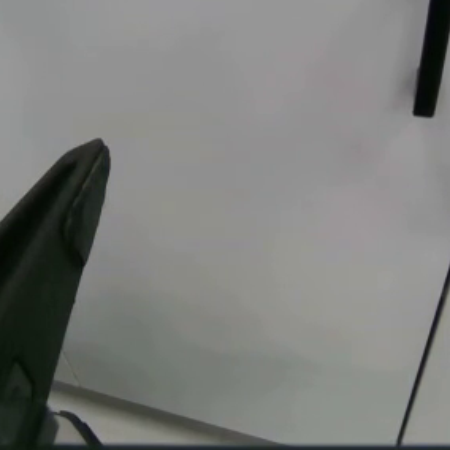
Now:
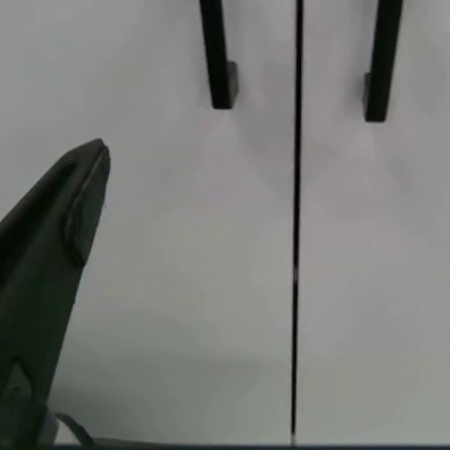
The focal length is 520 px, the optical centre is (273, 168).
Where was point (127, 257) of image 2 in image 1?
[273, 254]
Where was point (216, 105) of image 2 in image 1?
[417, 112]
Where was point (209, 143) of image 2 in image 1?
[390, 149]
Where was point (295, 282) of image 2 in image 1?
[445, 300]
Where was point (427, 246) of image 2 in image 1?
out of view
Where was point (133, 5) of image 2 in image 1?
[346, 3]
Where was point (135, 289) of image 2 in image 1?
[272, 286]
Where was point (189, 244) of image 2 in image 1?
[341, 249]
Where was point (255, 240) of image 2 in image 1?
[413, 251]
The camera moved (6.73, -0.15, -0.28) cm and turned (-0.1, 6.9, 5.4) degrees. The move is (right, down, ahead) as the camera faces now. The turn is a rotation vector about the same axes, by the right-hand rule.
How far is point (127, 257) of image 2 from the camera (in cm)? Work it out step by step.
Match in image 1: (273, 254)
Lens distortion: small
Corrected for the turn = (273, 254) rotated by (0.1, -6.9, -5.4) degrees = (218, 256)
Parallax in x = 218 - 127 = 91 px
Pixels from centre = 218 - 273 = -55 px
Depth = (focal length * move right - pixels from centre * move ahead) / parallax = (520 * 6.73 - (-55) * (-0.28)) / 91 = (3499.6 - 15.4) / 91 = 3484.2 / 91 = 38.3 cm
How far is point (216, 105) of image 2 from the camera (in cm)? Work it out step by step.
Match in image 1: (417, 112)
Lens distortion: small
Corrected for the turn = (417, 112) rotated by (0.1, -6.9, -5.4) degrees = (346, 102)
Parallax in x = 346 - 216 = 130 px
Pixels from centre = 346 - 273 = 73 px
Depth = (focal length * move right - pixels from centre * move ahead) / parallax = (520 * 6.73 - 73 * (-0.28)) / 130 = (3499.6 - (-20.44)) / 130 = 3520.04 / 130 = 27.1 cm
